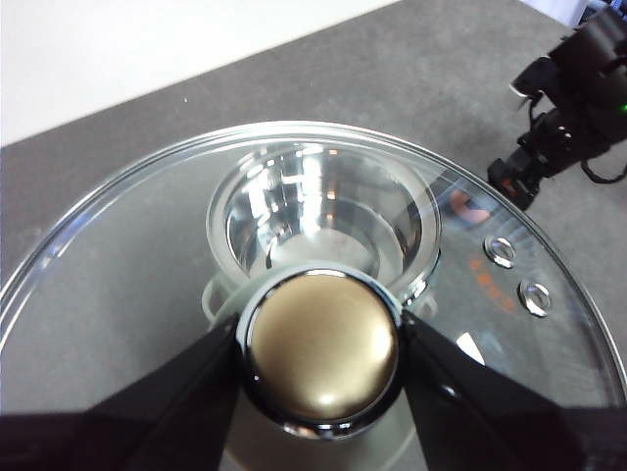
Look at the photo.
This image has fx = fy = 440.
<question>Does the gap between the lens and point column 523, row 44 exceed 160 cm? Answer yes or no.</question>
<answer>no</answer>
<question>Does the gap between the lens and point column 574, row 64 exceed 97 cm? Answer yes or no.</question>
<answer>no</answer>
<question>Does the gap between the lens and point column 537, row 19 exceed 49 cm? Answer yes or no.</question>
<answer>yes</answer>
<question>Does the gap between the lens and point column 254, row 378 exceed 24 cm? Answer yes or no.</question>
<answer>no</answer>
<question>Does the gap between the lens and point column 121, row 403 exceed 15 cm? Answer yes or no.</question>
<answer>no</answer>
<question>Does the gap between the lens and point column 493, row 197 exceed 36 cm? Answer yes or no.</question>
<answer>no</answer>
